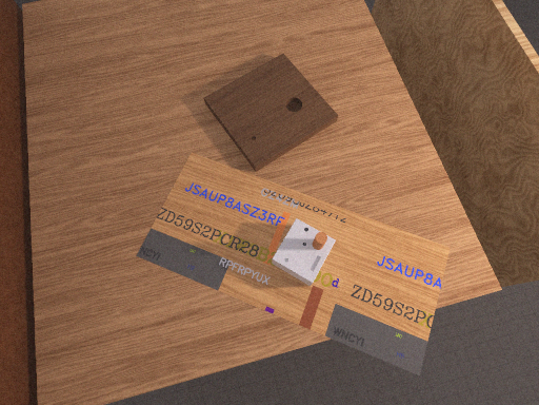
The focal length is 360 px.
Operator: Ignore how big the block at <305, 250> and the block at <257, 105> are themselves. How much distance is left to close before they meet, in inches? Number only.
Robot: 5.4
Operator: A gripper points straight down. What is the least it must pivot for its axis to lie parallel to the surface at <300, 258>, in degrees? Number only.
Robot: 90
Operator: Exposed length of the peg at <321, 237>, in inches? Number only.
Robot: 1.9
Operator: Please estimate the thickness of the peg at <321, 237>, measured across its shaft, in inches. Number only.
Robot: 0.8
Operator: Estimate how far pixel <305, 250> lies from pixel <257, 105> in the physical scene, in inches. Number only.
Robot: 12.9
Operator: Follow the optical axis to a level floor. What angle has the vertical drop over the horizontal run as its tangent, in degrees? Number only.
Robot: 70
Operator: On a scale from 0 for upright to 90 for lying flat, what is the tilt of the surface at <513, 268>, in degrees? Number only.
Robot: 0
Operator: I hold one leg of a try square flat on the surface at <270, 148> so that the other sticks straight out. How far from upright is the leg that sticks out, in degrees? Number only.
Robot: 0
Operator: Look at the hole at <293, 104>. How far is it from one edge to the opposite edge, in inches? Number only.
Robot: 1.4
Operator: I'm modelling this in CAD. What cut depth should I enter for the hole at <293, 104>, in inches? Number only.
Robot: 0.6
